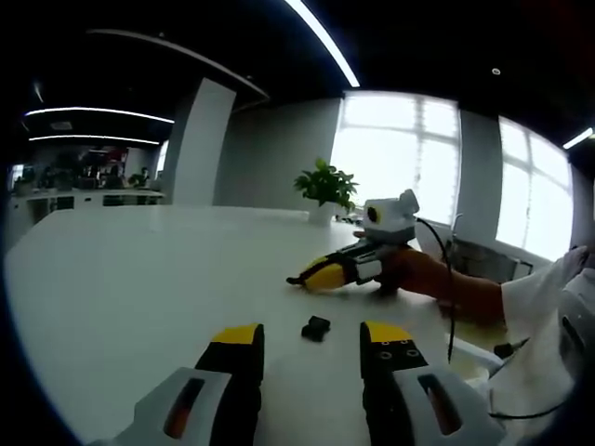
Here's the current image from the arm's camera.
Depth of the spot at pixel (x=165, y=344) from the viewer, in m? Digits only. 0.10
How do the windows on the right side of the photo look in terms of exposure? The windows look overexposed, glowing bright white.
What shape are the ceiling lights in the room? The ceiling lights are long, thin strips.
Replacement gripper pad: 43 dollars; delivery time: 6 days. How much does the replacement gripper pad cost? The replacement gripper pad costs 43 dollars.
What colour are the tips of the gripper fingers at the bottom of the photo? The tips of the gripper fingers are yellow.
